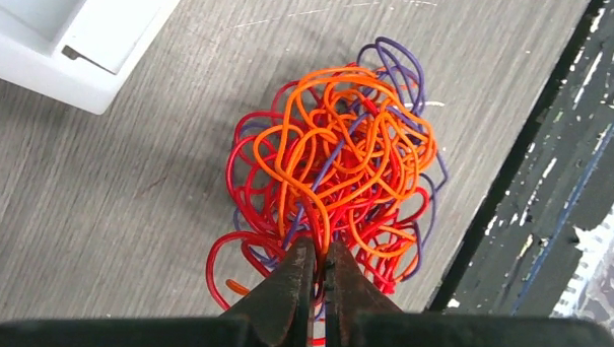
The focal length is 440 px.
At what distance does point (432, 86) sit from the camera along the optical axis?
237mm

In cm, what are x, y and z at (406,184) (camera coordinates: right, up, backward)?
(4.4, -0.5, -19.4)

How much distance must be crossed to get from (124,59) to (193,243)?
0.311 feet

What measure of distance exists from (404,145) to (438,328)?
0.166 meters

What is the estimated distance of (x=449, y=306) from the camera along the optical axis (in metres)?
0.286

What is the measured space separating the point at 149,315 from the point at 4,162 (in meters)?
0.092

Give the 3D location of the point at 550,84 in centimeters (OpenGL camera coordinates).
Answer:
(15.2, 5.5, -26.9)

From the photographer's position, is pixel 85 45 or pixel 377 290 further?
pixel 85 45

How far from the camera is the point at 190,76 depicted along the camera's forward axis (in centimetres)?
19.2

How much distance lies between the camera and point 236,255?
221 millimetres

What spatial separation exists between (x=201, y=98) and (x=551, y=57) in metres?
0.209

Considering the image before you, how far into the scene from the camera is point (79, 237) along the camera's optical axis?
192 millimetres

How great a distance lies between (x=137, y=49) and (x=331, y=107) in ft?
0.263

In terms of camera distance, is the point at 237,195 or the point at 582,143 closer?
the point at 237,195

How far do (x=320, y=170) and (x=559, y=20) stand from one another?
0.610 feet

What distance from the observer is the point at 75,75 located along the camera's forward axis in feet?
0.449

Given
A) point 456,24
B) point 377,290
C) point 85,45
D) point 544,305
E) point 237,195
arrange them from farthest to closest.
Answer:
point 544,305 > point 456,24 > point 237,195 > point 85,45 > point 377,290

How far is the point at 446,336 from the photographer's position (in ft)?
0.108

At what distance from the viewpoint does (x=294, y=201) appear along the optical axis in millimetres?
177

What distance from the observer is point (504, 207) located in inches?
11.05

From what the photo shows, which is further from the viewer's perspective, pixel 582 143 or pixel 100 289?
pixel 582 143

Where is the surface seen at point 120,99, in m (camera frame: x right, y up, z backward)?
(-0.077, 0.030, -0.184)

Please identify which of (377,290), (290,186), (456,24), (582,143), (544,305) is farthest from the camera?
(544,305)
